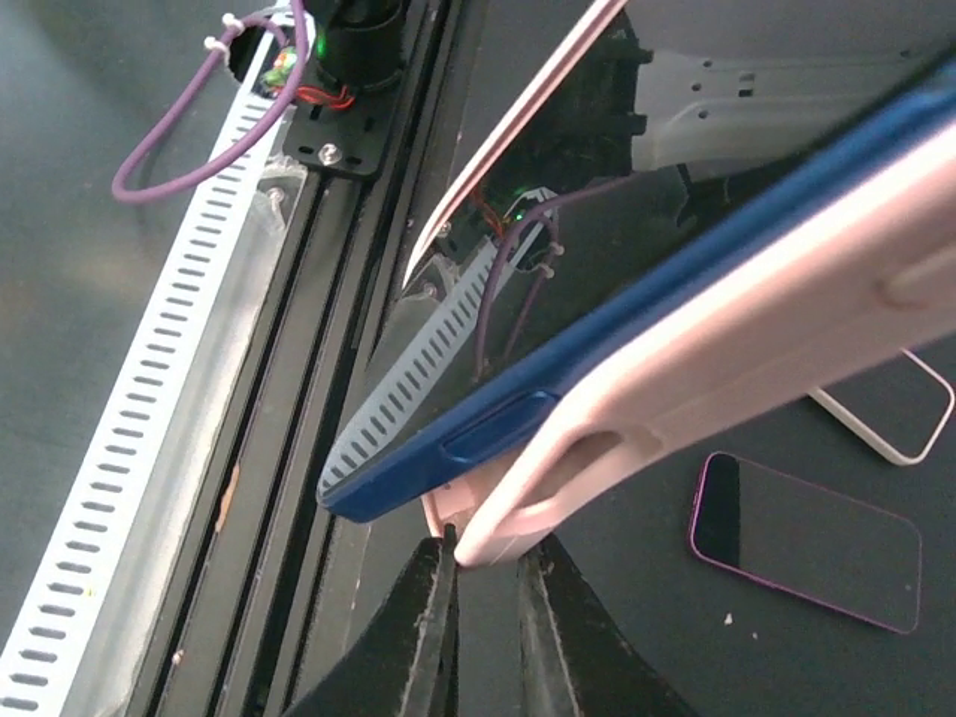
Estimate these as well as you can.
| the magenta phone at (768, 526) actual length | 5.9 inches |
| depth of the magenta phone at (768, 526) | 14.4 inches |
